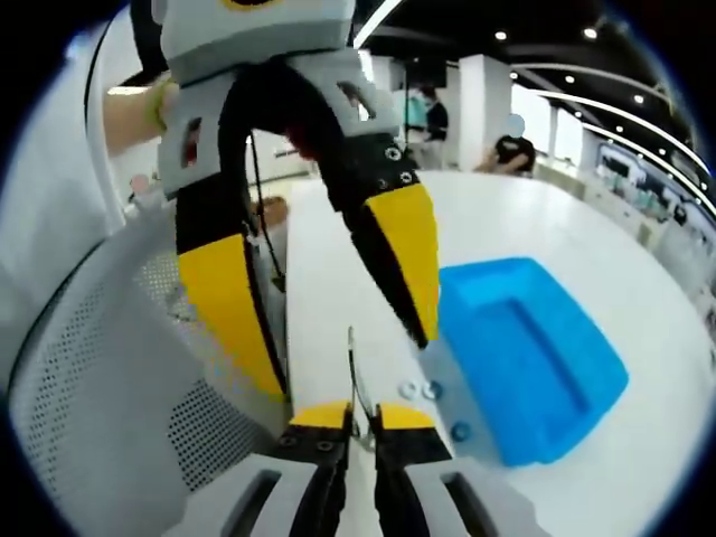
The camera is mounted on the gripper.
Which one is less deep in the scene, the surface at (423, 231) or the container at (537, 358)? The closer one is the surface at (423, 231).
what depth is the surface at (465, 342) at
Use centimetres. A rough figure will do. I'd estimate 16 cm.
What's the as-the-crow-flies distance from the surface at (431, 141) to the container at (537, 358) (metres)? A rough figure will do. About 2.15 m, straight-line.
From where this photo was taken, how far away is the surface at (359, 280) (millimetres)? About 268 mm.
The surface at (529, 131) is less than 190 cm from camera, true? No
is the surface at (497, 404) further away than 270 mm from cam No
